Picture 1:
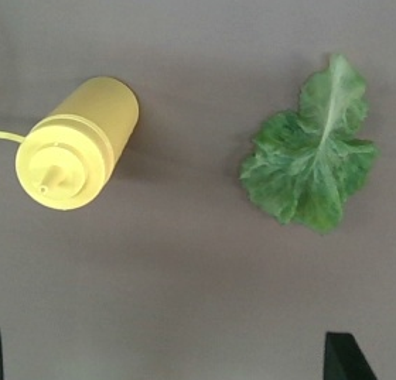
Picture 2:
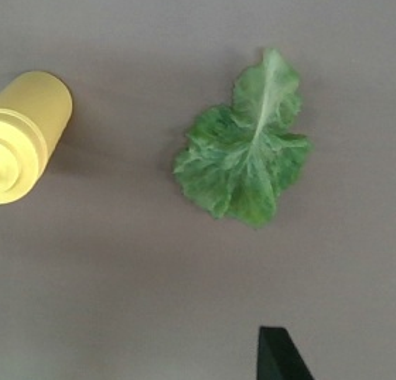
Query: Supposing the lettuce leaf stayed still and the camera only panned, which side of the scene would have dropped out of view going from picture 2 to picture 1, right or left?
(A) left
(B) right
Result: (B)
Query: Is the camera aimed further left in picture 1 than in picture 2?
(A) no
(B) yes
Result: (B)
